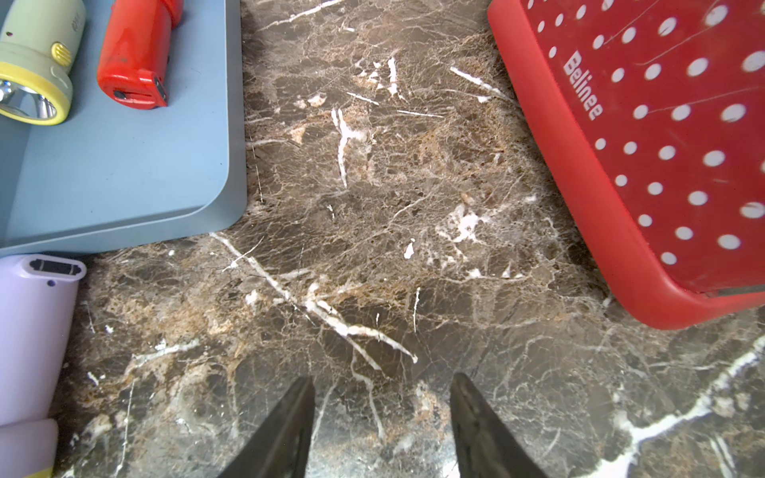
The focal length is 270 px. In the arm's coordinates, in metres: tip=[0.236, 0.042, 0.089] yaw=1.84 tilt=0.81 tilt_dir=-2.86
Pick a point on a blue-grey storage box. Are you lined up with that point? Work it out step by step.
Blue-grey storage box: at (120, 178)
Spot straight below the gripper: (384, 368)
Error right in the picture ≈ -0.204 m
Error up in the picture ≈ 0.123 m
Picture right, in the arm's axes = (cos(yaw), sin(yaw)) = (cos(1.84), sin(1.84)) = (-0.266, 0.964)
Picture up, in the arm's axes = (-sin(yaw), cos(yaw)) = (-0.964, -0.266)
Move = error right · picture right + error up · picture up = -0.204 · (-0.266, 0.964) + 0.123 · (-0.964, -0.266) = (-0.064, -0.229) m
New position = tip + move = (0.236, 0.042) + (-0.064, -0.229) = (0.172, -0.187) m
Distance to move = √((-0.064)² + (-0.229)²) = 0.238 m
Lined up (within 0.02 m)? 0.238 ≥ 0.02, so no
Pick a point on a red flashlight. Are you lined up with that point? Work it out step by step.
Red flashlight: at (142, 22)
Spot straight below the gripper: (384, 368)
Error right in the picture ≈ -0.191 m
Error up in the picture ≈ 0.230 m
Picture right, in the arm's axes = (cos(yaw), sin(yaw)) = (cos(1.84), sin(1.84)) = (-0.266, 0.964)
Picture up, in the arm's axes = (-sin(yaw), cos(yaw)) = (-0.964, -0.266)
Move = error right · picture right + error up · picture up = -0.191 · (-0.266, 0.964) + 0.230 · (-0.964, -0.266) = (-0.171, -0.245) m
New position = tip + move = (0.236, 0.042) + (-0.171, -0.245) = (0.065, -0.203) m
Distance to move = √((-0.171)² + (-0.245)²) = 0.299 m
Lined up (within 0.02 m)? 0.299 ≥ 0.02, so no
